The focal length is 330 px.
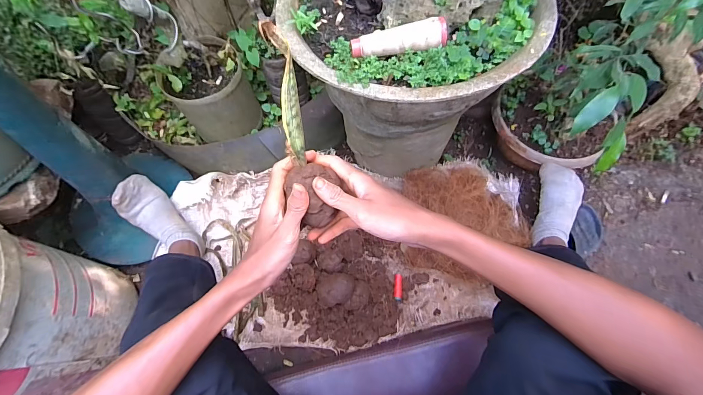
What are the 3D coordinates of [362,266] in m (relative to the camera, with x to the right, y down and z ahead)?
(0.025, 0.153, 0.720)

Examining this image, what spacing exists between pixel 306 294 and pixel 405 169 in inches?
13.69

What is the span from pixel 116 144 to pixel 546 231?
107.5 cm

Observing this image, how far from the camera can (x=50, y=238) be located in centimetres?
74.6

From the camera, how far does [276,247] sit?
31.3 centimetres

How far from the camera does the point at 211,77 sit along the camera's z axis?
0.62 m

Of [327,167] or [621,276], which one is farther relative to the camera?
[621,276]

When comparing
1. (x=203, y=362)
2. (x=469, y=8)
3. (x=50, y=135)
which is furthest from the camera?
(x=50, y=135)

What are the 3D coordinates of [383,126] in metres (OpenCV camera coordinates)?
(0.051, -0.114, 0.525)

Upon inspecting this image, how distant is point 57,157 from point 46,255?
162 millimetres

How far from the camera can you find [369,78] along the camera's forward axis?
0.40 metres

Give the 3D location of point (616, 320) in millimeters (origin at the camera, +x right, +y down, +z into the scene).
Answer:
(211, 98, 261)

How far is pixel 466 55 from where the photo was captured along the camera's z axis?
401 mm

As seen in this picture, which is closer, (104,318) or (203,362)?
(203,362)

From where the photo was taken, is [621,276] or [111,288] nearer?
[111,288]

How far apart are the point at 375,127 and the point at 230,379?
0.40 metres

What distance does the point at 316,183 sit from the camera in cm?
31.2

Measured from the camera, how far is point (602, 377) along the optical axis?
282 mm

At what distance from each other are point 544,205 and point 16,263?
0.90 metres

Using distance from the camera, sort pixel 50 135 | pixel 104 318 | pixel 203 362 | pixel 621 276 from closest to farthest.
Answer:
1. pixel 203 362
2. pixel 50 135
3. pixel 104 318
4. pixel 621 276

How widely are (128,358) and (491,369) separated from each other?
1.157 feet

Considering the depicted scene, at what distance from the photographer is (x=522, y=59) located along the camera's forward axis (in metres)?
0.41

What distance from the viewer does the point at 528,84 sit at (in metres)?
0.76
